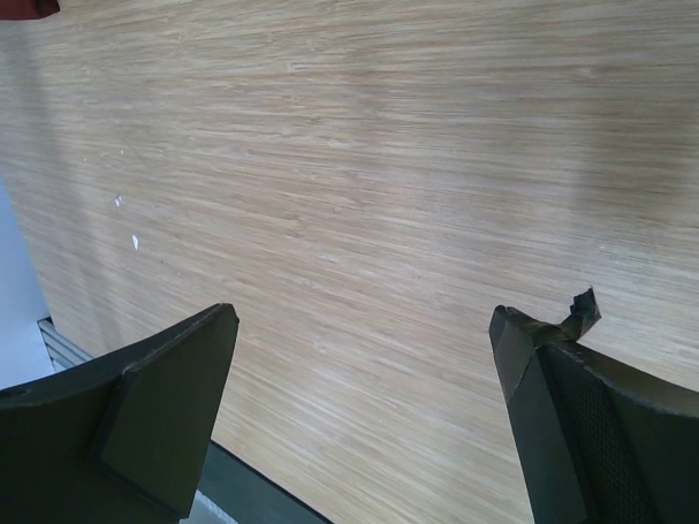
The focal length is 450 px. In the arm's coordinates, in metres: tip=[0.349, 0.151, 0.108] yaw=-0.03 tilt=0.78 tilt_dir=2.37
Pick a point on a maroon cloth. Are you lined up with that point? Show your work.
Maroon cloth: at (24, 1)
Spot straight below the gripper: (480, 239)
Offset right in the image ≈ -0.397 m
Offset up in the image ≈ 0.131 m
Image right, in the arm's axes = (cos(yaw), sin(yaw)) = (cos(-0.03), sin(-0.03)) = (1.000, -0.030)
Image up, in the arm's axes = (-sin(yaw), cos(yaw)) = (0.030, 1.000)
Move = offset right × image right + offset up × image up = -0.397 × (1.000, -0.030) + 0.131 × (0.030, 1.000) = (-0.393, 0.143) m
Goal = tip + move = (0.349, 0.151) + (-0.393, 0.143) = (-0.044, 0.294) m
Distance to move = √((-0.393)² + 0.143²) = 0.418 m
Lined up (within 0.02 m)? 0.418 ≥ 0.02, so no
